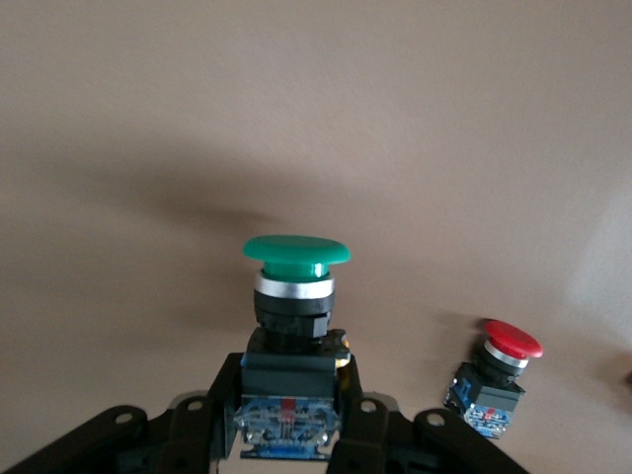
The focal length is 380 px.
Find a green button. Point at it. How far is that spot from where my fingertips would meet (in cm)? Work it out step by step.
Where the fingertips would meet: pixel (293, 377), depth: about 16.4 cm
Green button: pixel (296, 252), depth: about 14.1 cm
Forward = object depth - fingertip depth = 14.1 - 16.4 = -2.3 cm
Right of the fingertips: about 0.3 cm
Down from the fingertips: about -5.5 cm
Distance = sqrt(forward^2 + right^2 + down^2) = sqrt((-2.3)^2 + 0.3^2 + (-5.5)^2) = 6.0 cm
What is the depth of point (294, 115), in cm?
23.1
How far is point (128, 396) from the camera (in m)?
0.258
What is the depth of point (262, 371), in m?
0.135
